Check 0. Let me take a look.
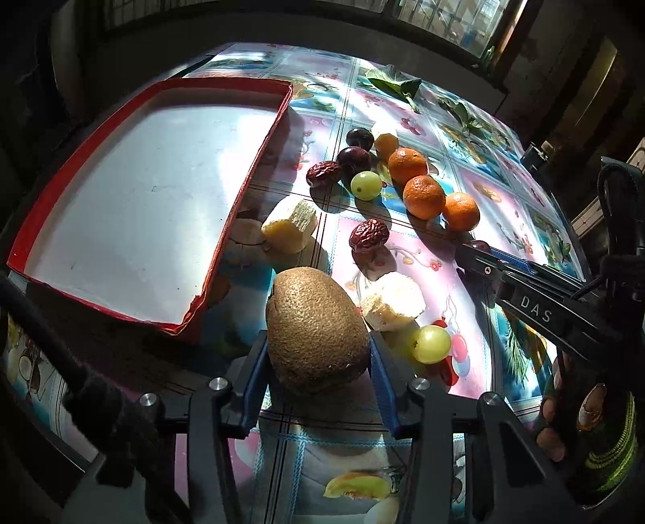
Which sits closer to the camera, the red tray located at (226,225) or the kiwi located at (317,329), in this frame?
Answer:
The kiwi
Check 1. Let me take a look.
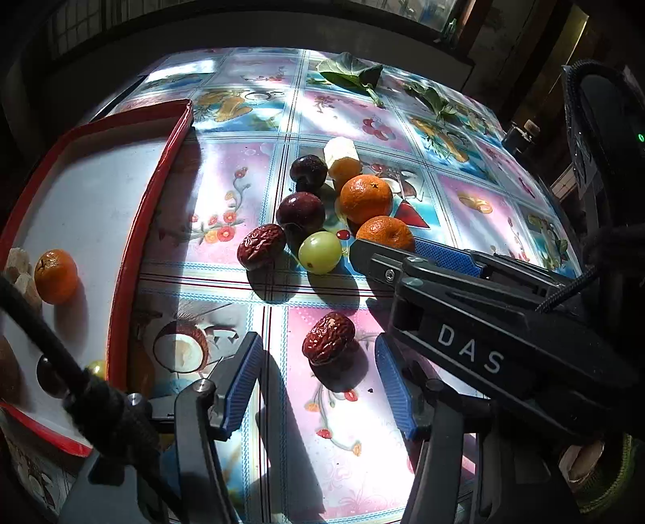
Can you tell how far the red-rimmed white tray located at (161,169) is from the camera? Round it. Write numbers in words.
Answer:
Thirteen centimetres
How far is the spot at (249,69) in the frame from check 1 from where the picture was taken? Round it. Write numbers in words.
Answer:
Twenty-nine centimetres
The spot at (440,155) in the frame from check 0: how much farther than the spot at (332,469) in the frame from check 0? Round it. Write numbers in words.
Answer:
Seventeen centimetres
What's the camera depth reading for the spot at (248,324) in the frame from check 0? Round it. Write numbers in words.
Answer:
Thirteen centimetres
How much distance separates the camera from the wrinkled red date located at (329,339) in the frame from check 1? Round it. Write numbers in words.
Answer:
Twelve centimetres
